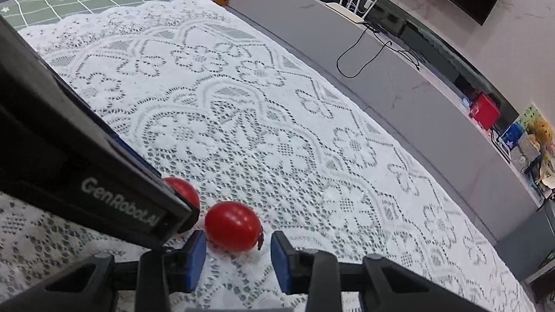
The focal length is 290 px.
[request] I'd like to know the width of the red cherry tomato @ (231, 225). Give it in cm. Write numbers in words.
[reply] Three centimetres.
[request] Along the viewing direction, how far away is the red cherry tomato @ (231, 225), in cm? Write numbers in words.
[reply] Seventeen centimetres.
